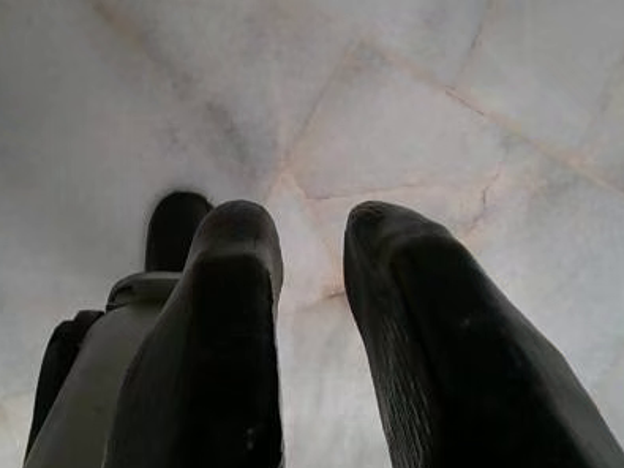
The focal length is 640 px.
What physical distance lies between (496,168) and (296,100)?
0.716ft

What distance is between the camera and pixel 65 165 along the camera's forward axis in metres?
0.605

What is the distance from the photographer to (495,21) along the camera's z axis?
65.4 cm

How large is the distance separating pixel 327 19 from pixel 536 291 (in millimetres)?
355

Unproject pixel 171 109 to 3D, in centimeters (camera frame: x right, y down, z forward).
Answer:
(-13.8, -12.2, 61.3)

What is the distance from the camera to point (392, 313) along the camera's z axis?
74 millimetres

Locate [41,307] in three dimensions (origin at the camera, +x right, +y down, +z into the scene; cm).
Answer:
(-26.9, 7.4, 62.1)

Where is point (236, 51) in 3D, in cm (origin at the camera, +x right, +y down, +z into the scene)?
(-7.4, -18.0, 61.5)

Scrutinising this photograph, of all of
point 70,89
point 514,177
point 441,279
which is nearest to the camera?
point 441,279

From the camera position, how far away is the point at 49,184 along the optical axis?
0.606 metres

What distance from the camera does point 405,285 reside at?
73 millimetres

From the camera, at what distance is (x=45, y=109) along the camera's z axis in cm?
59.6

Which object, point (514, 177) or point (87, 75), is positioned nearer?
point (87, 75)

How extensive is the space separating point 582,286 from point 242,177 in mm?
375

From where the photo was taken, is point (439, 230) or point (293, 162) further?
point (293, 162)

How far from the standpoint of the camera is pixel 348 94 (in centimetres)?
63.8

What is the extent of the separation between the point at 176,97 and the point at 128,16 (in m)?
0.091

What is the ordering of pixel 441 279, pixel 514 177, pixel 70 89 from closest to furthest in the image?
pixel 441 279 < pixel 70 89 < pixel 514 177

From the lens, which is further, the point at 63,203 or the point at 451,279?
the point at 63,203

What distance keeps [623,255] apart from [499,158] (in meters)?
0.170

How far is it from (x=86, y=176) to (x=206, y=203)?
0.400ft

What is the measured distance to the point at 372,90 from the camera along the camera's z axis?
642 mm

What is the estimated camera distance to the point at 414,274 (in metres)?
0.073
